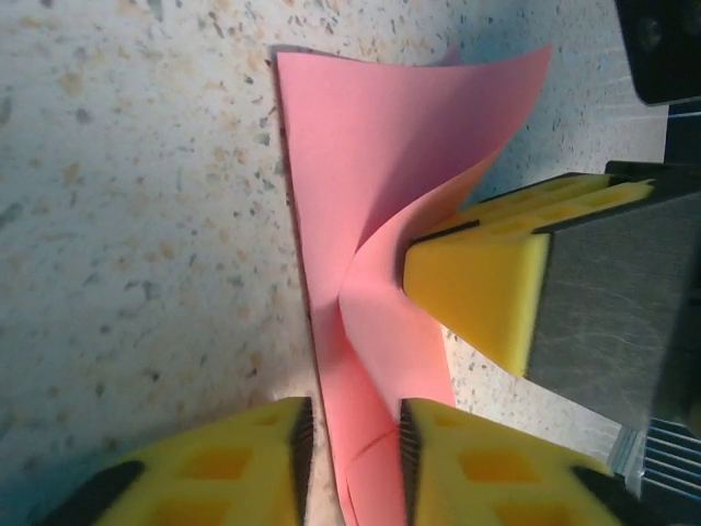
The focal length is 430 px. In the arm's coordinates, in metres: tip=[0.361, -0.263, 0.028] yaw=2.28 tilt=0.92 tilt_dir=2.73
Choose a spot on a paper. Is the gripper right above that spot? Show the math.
Paper: pixel (390, 143)
Where the gripper would land: (306, 398)
Gap right in the image: about 0.031 m
Gap up in the image: about 0.063 m
Image right, in the arm's axes = (cos(yaw), sin(yaw)) = (cos(2.28), sin(2.28)) = (-0.651, 0.759)
Image up, in the arm's axes = (-sin(yaw), cos(yaw)) = (-0.759, -0.651)
Move = gap right * image right + gap up * image up = 0.031 * (-0.651, 0.759) + 0.063 * (-0.759, -0.651) = (-0.068, -0.017) m
Target = tip + move = (0.361, -0.263) + (-0.068, -0.017) = (0.293, -0.280) m
Length of the move = sqrt((-0.068)^2 + (-0.017)^2) = 0.070 m
Lined up (within 0.02 m)? 0.070 >= 0.02, so no
